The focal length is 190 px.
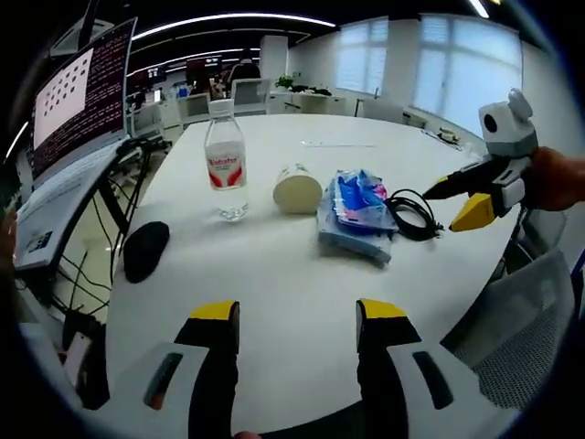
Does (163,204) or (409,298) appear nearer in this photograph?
(409,298)

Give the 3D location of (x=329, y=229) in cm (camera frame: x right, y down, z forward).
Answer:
(4.3, 1.5, 26.2)

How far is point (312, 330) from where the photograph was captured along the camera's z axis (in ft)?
0.56

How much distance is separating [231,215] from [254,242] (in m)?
0.06

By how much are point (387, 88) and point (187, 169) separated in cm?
349.9

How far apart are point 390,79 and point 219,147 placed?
11.738 ft

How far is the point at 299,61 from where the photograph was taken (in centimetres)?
465.5

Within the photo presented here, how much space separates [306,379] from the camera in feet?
0.42

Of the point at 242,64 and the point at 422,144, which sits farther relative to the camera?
the point at 242,64

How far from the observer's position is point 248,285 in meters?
0.20

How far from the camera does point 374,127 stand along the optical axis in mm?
960

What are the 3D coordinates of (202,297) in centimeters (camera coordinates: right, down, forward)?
(-10.8, 8.9, 18.5)

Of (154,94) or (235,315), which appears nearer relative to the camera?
(235,315)

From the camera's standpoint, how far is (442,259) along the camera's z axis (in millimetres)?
244

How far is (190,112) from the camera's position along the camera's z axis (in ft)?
6.05

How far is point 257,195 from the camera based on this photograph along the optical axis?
1.134ft

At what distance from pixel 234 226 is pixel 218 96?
96.54 inches

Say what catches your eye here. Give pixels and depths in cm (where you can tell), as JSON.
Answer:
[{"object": "white table", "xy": [273, 275], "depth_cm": 21.8}, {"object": "coiled black cable", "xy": [413, 213]}]
